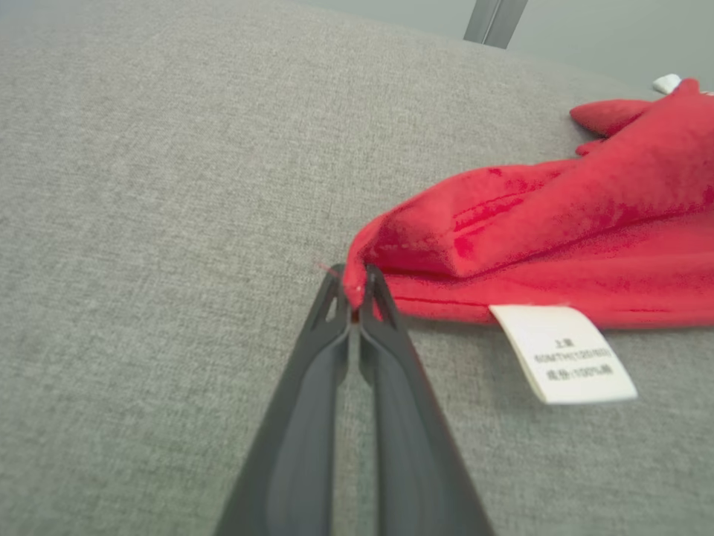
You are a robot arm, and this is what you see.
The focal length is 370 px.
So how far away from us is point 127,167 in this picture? about 5.5in
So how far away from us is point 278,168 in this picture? about 5.9in
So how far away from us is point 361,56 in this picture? about 8.9in
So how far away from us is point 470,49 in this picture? about 10.6in
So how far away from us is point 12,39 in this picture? about 7.7in
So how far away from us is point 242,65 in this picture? about 7.8in
